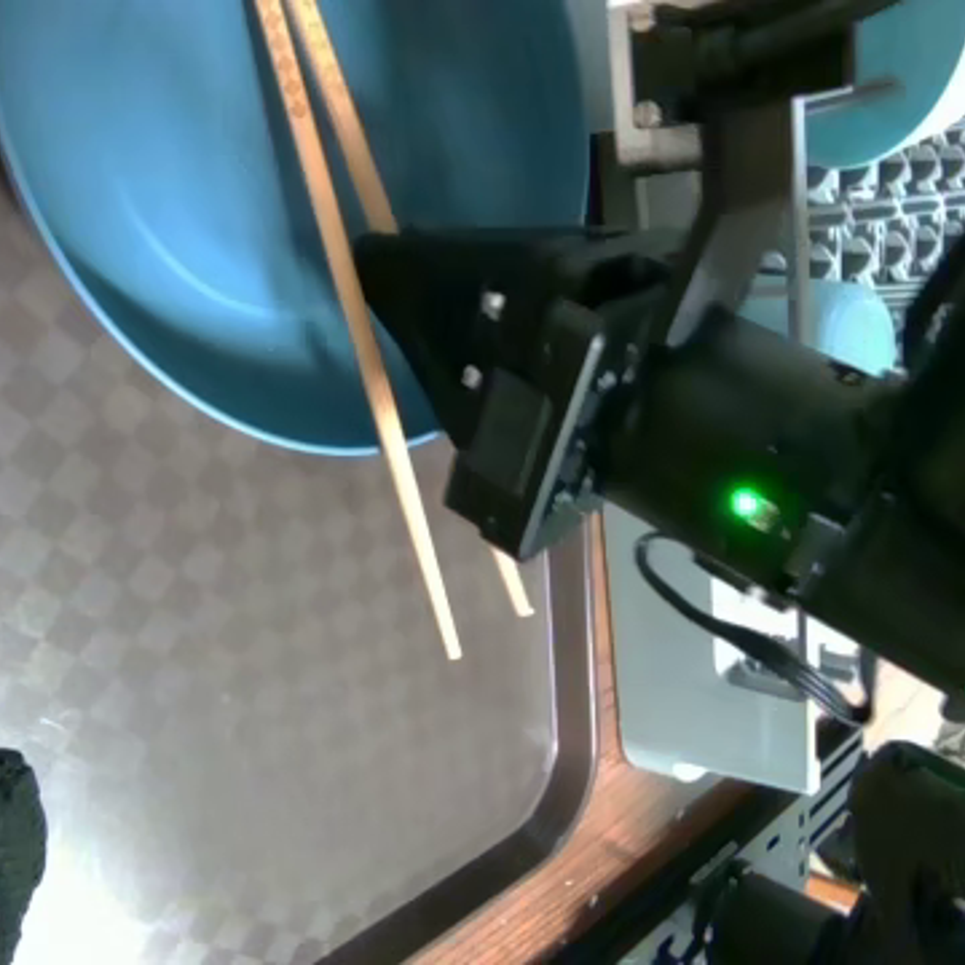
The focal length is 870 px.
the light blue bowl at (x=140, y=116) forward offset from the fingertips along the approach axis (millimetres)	204
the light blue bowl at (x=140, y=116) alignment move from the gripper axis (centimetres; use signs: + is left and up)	[+8.7, +5.7]
